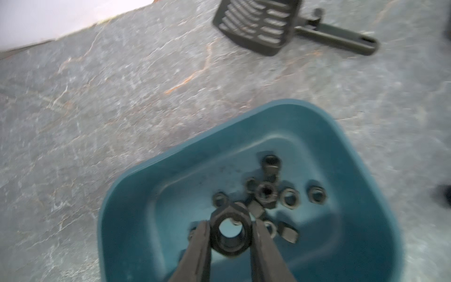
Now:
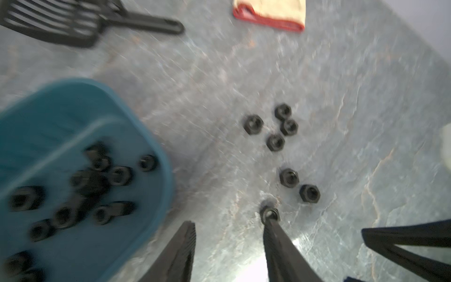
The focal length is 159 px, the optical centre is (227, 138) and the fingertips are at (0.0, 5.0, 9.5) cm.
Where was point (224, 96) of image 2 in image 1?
[419, 144]
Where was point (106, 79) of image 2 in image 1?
[280, 91]
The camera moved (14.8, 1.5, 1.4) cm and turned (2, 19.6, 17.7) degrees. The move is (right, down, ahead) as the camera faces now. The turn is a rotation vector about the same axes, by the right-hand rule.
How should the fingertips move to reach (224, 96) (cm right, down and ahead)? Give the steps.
In image 1: (419, 144)
Lens distortion: small
Corrected for the turn = (419, 144) rotated by (-2, -19.6, -17.7) degrees = (318, 111)
Parallax in x = 318 - 224 = 94 px
Pixels from centre = 318 - 227 = 91 px
Depth = (focal length * move right - pixels from centre * move ahead) / parallax = (159 * 14.8 - 91 * 1.4) / 94 = (2353.2 - 127.4) / 94 = 2225.8 / 94 = 23.7 cm
Right of the camera ~ -0.4 cm
Down from the camera ~ -5.8 cm
Offset = (right, down, depth) - fingertips = (-0.4, -5.8, 23.7) - (0.0, 5.0, 9.5) = (-0.4, -10.8, 14.2) cm
Would closing now pinch that exact spot? no
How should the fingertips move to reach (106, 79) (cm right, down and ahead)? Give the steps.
In image 1: (280, 91)
Lens distortion: small
Corrected for the turn = (280, 91) rotated by (-2, -19.6, -17.7) degrees = (209, 94)
Parallax in x = 209 - 106 = 103 px
Pixels from centre = 209 - 227 = -18 px
Depth = (focal length * move right - pixels from centre * move ahead) / parallax = (159 * 14.8 - (-18) * 1.4) / 103 = (2353.2 - (-25.2)) / 103 = 2378.4 / 103 = 23.1 cm
Right of the camera ~ -17.6 cm
Down from the camera ~ -8.1 cm
Offset = (right, down, depth) - fingertips = (-17.6, -8.1, 23.1) - (0.0, 5.0, 9.5) = (-17.6, -13.1, 13.6) cm
Would closing now pinch that exact spot? no
